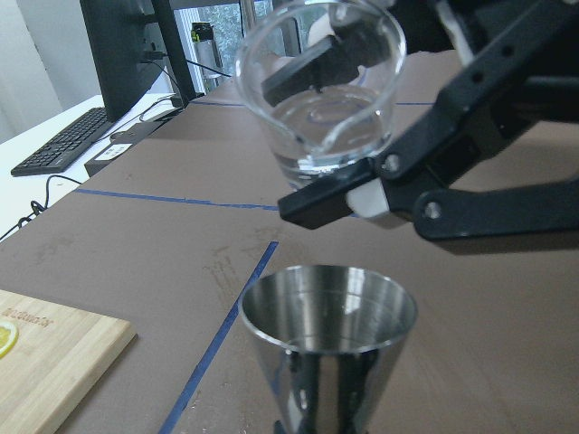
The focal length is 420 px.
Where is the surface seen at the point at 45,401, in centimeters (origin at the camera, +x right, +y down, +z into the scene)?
(-20.3, 15.2, 34.8)

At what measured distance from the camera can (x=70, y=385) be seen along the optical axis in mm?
360

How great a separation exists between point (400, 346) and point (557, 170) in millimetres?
542

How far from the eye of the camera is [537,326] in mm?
366

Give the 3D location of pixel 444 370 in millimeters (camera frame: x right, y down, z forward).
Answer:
(127, 124, 344)

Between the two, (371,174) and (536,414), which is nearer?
(371,174)

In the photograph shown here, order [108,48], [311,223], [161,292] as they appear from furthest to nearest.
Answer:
[108,48] → [161,292] → [311,223]

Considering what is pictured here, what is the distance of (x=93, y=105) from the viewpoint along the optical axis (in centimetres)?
148.4

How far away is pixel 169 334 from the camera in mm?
415

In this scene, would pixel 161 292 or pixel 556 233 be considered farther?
pixel 161 292

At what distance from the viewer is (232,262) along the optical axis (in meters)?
0.50

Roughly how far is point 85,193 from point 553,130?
762mm

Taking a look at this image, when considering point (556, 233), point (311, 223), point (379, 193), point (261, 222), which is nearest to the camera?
point (556, 233)

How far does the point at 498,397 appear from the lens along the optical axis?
1.046ft

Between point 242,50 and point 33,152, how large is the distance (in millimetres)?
1197

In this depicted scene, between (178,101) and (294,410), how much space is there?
1.23 m

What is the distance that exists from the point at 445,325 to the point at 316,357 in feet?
0.94

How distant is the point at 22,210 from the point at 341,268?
919mm

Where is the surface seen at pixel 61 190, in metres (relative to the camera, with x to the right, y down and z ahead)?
(-0.515, -0.066, 0.949)

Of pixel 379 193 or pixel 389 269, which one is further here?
pixel 389 269

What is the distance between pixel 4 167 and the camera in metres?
1.11

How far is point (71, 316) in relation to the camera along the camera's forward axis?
1.408 ft

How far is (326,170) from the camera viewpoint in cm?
14.5
